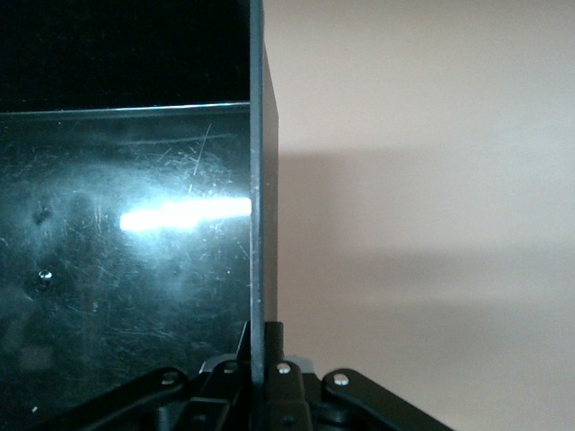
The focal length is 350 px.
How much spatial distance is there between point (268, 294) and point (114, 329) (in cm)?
14.1

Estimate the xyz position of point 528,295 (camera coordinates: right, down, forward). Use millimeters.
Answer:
(237, 78, 341)

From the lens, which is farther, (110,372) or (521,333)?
(521,333)

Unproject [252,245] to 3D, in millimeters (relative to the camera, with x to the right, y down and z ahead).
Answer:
(-12, 9, 114)

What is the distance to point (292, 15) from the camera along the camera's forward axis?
0.356 metres

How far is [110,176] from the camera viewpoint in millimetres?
224

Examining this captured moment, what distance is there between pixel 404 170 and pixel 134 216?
255mm

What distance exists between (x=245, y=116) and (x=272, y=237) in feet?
0.327

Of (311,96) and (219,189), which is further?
(311,96)

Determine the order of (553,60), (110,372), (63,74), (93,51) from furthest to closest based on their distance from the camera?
(553,60) > (110,372) > (63,74) > (93,51)

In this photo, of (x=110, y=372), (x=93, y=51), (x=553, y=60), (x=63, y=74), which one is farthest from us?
(x=553, y=60)

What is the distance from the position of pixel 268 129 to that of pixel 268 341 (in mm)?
82

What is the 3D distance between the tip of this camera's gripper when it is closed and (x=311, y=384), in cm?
5.2

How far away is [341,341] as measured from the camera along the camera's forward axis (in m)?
0.359

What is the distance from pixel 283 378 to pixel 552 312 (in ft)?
1.147

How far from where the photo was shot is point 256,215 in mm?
113

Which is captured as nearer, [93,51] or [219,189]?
[93,51]

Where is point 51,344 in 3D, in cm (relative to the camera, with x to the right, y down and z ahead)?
(-15.5, 8.3, 22.3)

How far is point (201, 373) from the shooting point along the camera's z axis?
0.402 feet

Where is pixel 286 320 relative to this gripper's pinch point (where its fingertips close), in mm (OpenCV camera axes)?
(7, 48, 200)

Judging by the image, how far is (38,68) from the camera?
175 millimetres

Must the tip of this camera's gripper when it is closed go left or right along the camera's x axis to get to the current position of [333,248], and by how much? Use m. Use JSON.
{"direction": "right", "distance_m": 0.056}

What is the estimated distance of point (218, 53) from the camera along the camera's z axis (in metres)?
0.159

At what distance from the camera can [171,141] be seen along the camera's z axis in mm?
221

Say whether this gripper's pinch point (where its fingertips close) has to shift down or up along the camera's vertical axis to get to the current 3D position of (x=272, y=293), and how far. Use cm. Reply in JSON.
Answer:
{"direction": "up", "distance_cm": 2.6}

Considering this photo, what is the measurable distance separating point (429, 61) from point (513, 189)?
15.2 cm

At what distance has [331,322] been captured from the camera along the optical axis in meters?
0.360
